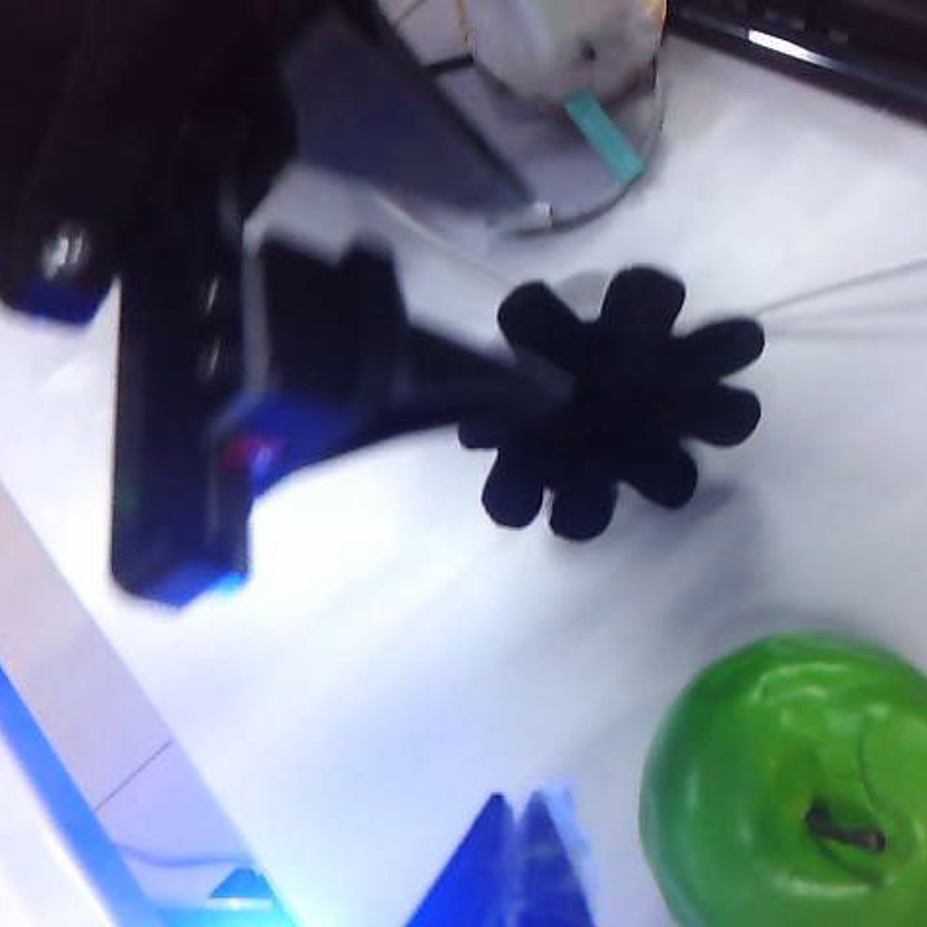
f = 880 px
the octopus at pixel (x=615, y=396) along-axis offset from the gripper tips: 15.7 cm.
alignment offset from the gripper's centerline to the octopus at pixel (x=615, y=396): 1.1 cm to the right / 3.2 cm down.
